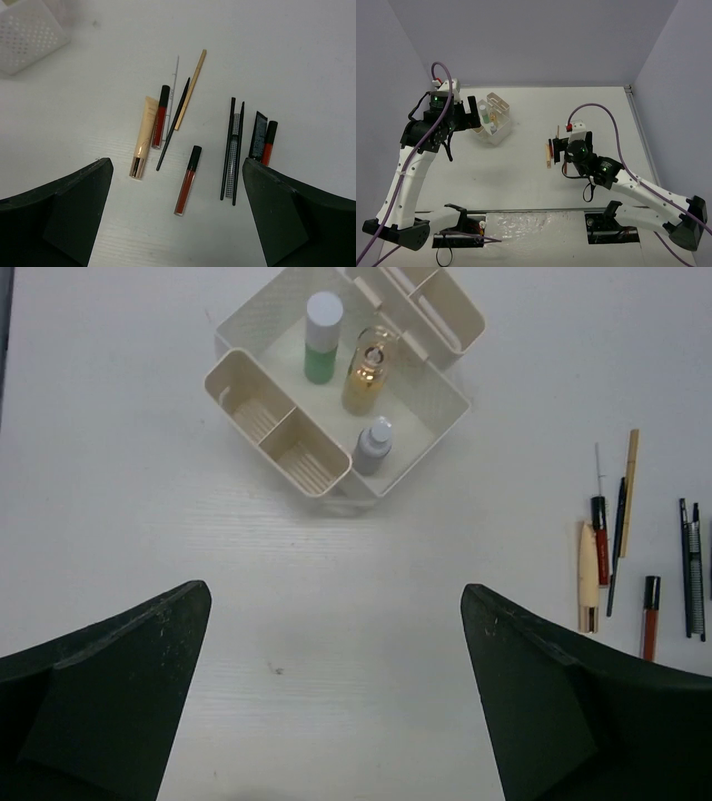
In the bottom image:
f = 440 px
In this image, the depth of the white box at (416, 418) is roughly 473mm.
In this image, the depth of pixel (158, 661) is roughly 111mm.
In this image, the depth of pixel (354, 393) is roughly 414mm.
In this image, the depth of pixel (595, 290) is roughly 513mm.
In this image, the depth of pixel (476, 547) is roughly 475mm.
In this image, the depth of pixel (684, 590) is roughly 498mm.
